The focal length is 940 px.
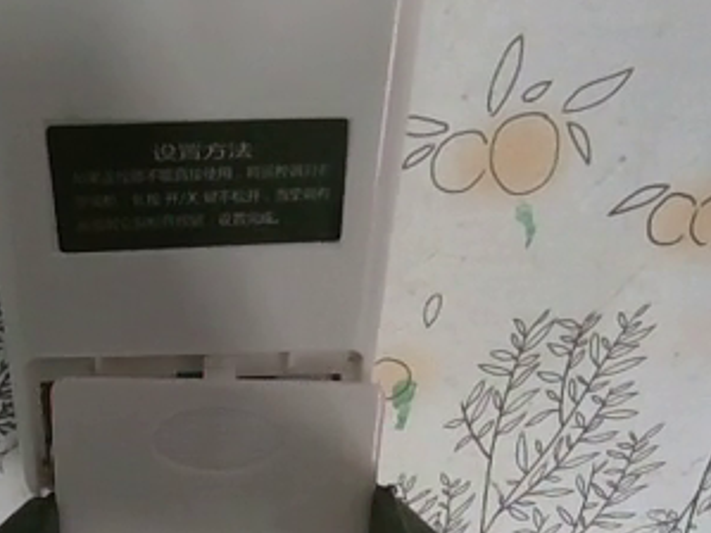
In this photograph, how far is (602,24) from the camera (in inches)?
5.57

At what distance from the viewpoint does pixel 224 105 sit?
113mm

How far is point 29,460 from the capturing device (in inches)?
5.57

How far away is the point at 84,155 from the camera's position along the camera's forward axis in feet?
0.370

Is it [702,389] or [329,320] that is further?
[702,389]

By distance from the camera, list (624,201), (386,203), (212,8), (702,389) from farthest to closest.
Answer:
(702,389), (624,201), (386,203), (212,8)

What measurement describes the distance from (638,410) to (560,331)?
0.026 meters

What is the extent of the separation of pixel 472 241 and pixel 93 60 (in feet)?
0.225

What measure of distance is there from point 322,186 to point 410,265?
0.116 ft

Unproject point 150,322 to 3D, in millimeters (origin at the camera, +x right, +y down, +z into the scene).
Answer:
(-28, 8, 128)

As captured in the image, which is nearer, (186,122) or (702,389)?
(186,122)

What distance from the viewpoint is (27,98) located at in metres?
0.109

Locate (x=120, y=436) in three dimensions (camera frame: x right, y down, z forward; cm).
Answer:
(-3.5, 2.5, 13.6)

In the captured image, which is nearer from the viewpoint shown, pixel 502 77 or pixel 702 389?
pixel 502 77

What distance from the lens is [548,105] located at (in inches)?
5.72

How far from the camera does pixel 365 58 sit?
4.51 inches

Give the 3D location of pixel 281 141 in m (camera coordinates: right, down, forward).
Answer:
(-0.009, -0.015, 0.117)

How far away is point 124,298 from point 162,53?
0.034 m

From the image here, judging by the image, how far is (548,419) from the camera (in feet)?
0.569

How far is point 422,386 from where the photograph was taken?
6.45 inches

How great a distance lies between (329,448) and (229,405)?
0.017 m

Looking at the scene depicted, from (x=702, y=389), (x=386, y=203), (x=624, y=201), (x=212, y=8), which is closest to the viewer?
(x=212, y=8)

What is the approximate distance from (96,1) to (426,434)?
0.317 feet
